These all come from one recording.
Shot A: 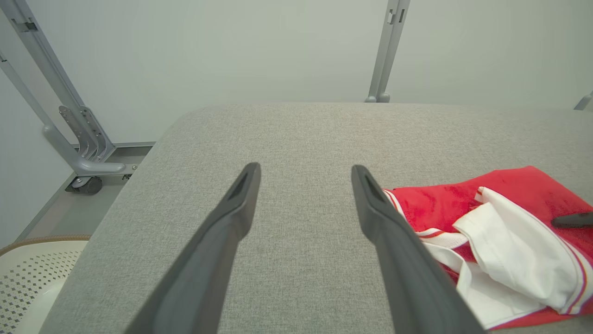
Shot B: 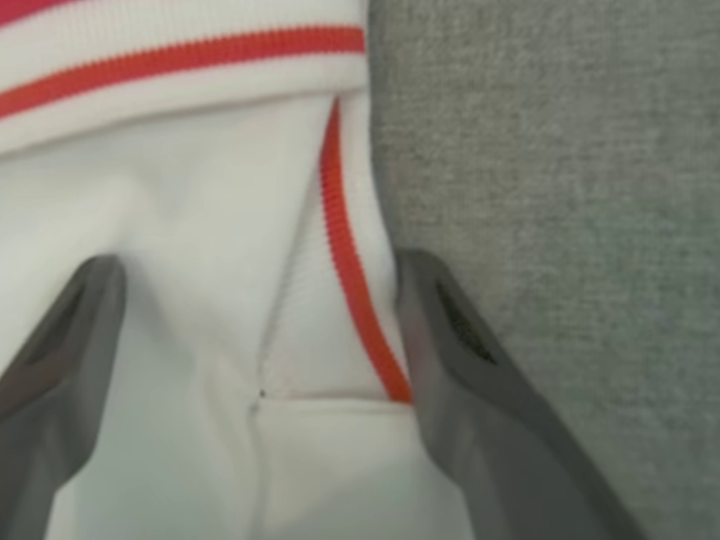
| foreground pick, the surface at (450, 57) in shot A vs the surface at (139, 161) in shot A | the surface at (450, 57) in shot A |
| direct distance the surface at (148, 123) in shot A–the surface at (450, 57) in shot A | 1033 millimetres |
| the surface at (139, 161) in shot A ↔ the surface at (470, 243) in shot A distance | 1000 millimetres |
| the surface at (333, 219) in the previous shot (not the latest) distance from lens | 258 millimetres |
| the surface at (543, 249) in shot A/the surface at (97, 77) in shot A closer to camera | the surface at (543, 249) in shot A |
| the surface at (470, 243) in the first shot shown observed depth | 192 millimetres |
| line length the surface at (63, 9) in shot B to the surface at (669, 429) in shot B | 97 millimetres |
